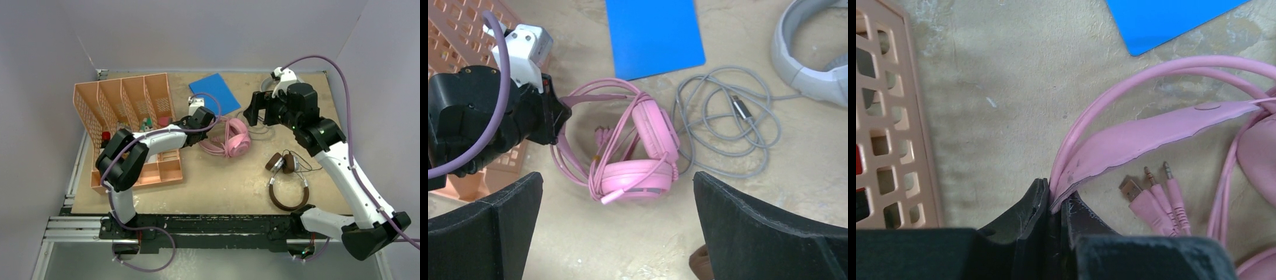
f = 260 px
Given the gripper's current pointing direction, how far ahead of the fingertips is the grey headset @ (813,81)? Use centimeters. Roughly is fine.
Close to 22 centimetres.

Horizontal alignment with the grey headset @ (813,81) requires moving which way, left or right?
Pretty sure it's right.

